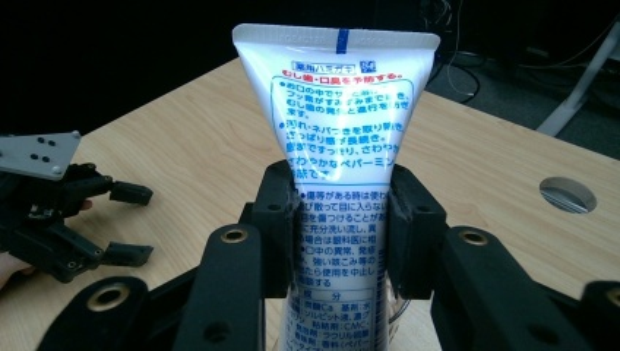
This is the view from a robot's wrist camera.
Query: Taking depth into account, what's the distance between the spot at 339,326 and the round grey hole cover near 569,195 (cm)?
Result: Roughly 36.8cm.
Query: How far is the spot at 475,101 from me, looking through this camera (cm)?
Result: Maybe 150.1cm.
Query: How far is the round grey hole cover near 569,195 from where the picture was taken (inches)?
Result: Depth: 13.3in.
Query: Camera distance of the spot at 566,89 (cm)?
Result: The camera is 149.8cm from the spot at 566,89.
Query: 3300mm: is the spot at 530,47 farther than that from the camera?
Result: Nope
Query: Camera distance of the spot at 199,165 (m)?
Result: About 0.406m.
